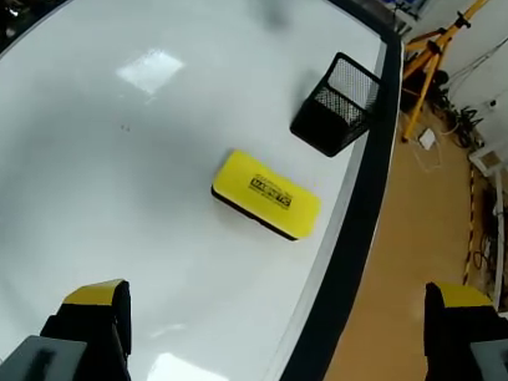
1. Looking at the picture, is the eraser seen at x=265, y=193 down or up from the holder seen at x=336, y=103? Just say which.
down
2. Compared with 2 cm, is the eraser seen at x=265, y=193 narrower? (yes/no)
no
3. Right or left? Which way must the holder seen at x=336, y=103 be moved for it to appear horizontally centred in the photo?
left
